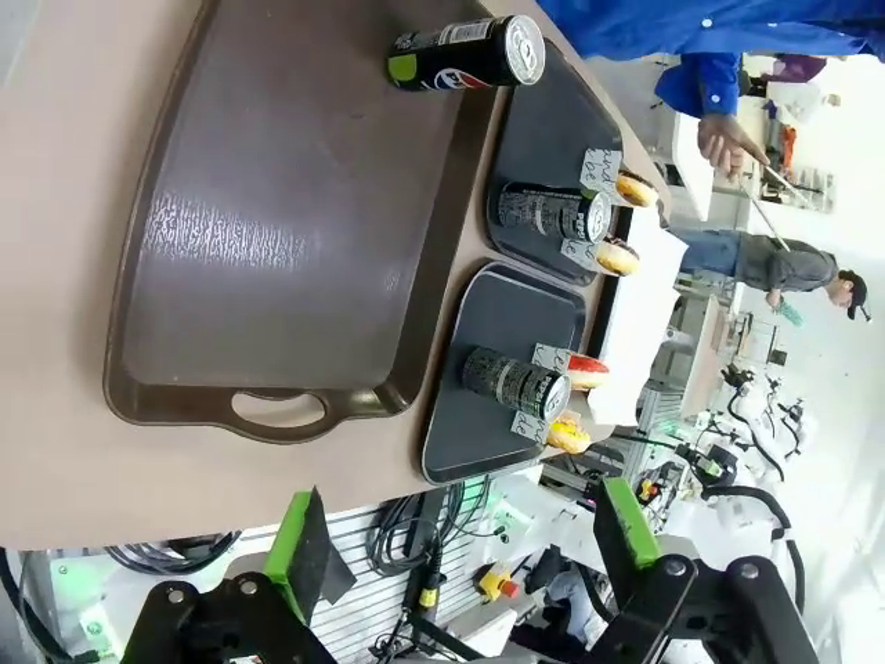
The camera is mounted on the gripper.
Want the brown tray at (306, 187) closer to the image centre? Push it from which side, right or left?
Left.
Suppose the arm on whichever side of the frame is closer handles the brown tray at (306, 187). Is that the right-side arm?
No.
